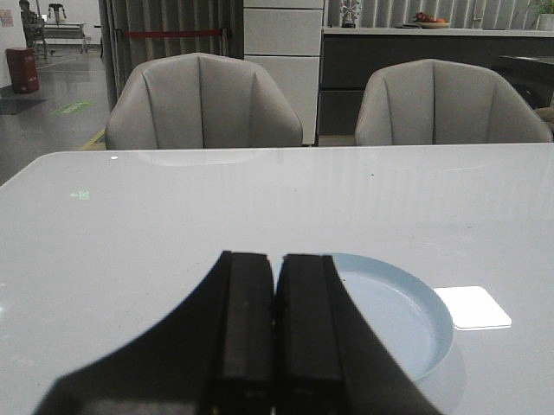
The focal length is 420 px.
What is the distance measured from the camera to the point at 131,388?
63 mm

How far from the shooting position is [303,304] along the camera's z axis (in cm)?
8.9

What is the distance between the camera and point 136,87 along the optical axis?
1.05 metres

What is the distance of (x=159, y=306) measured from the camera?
0.41m

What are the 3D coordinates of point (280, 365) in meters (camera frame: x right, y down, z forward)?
(0.000, 0.031, 0.075)

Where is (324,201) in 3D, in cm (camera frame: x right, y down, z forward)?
(7.1, 1.9, 64.9)

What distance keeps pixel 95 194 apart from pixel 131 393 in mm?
650

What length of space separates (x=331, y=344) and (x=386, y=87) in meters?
1.08

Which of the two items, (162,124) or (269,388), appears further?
(162,124)

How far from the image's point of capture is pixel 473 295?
1.413ft

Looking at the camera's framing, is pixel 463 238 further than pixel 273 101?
No

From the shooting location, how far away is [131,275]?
452mm

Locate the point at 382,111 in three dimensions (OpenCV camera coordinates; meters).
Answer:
(0.261, -0.191, 1.061)

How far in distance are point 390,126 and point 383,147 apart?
181 millimetres

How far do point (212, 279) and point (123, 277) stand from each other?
0.39m

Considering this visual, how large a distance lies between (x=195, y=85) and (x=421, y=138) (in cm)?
61.4

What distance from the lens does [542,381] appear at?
12.91 inches

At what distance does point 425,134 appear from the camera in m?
1.12

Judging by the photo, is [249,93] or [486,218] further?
[249,93]

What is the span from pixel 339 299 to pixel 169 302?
1.148 ft

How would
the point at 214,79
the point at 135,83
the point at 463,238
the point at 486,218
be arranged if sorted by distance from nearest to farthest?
the point at 463,238
the point at 486,218
the point at 135,83
the point at 214,79

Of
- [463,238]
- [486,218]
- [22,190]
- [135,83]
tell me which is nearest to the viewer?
[463,238]

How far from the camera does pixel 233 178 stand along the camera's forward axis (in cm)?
73.4
